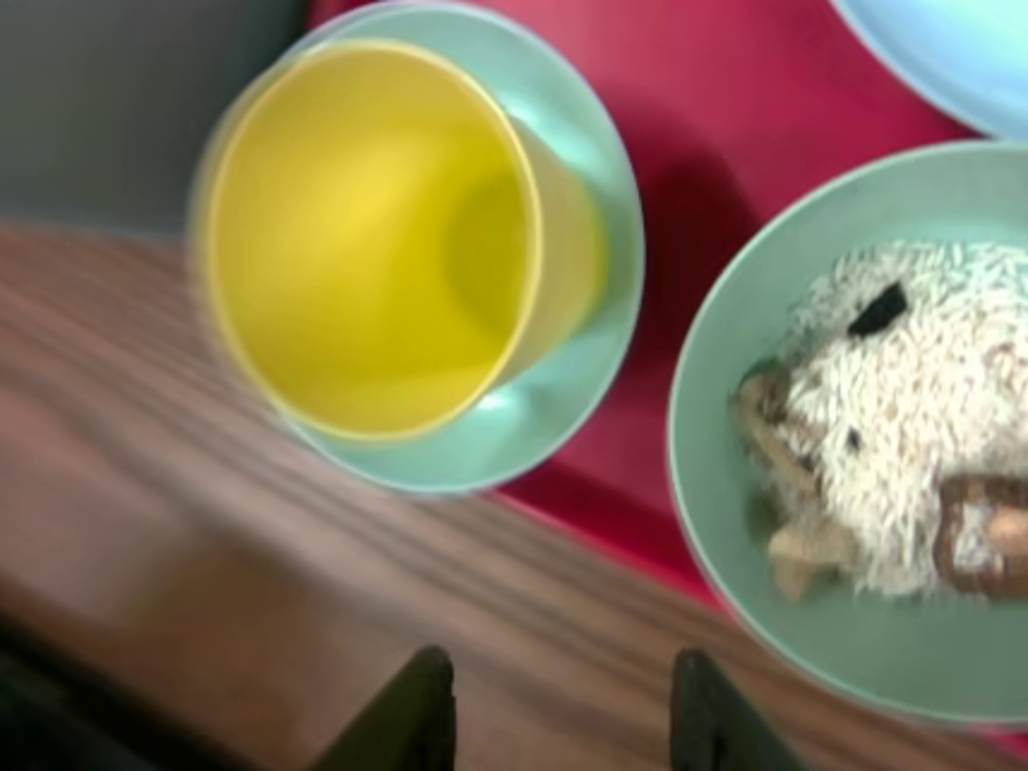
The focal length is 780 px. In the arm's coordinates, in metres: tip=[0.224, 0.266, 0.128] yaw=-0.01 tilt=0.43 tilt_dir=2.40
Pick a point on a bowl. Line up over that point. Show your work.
Bowl: pixel (961, 661)
Where the gripper would land: (692, 489)
Offset right in the picture ≈ 0.062 m
Offset up in the picture ≈ -0.039 m
Picture right, in the arm's axes = (cos(yaw), sin(yaw)) = (cos(-0.01), sin(-0.01)) = (1.000, -0.010)
Picture up, in the arm's axes = (-sin(yaw), cos(yaw)) = (0.010, 1.000)
Move = offset right * picture right + offset up * picture up = 0.062 * (1.000, -0.010) + (-0.039) * (0.010, 1.000) = (0.062, -0.040) m
Goal = tip + move = (0.224, 0.266) + (0.062, -0.040) = (0.286, 0.226) m
Length of the move = sqrt(0.062^2 + (-0.040)^2) = 0.074 m
Lined up to begin with (within 0.02 m)? 0.074 >= 0.02, so no
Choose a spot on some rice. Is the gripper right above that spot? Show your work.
Rice: pixel (997, 387)
Where the gripper would land: (692, 489)
Offset right in the picture ≈ 0.068 m
Offset up in the picture ≈ 0.023 m
Picture right, in the arm's axes = (cos(yaw), sin(yaw)) = (cos(-0.01), sin(-0.01)) = (1.000, -0.010)
Picture up, in the arm's axes = (-sin(yaw), cos(yaw)) = (0.010, 1.000)
Move = offset right * picture right + offset up * picture up = 0.068 * (1.000, -0.010) + 0.023 * (0.010, 1.000) = (0.068, 0.022) m
Goal = tip + move = (0.224, 0.266) + (0.068, 0.022) = (0.292, 0.288) m
Length of the move = sqrt(0.068^2 + 0.022^2) = 0.071 m
Lined up (within 0.02 m)? 0.071 >= 0.02, so no
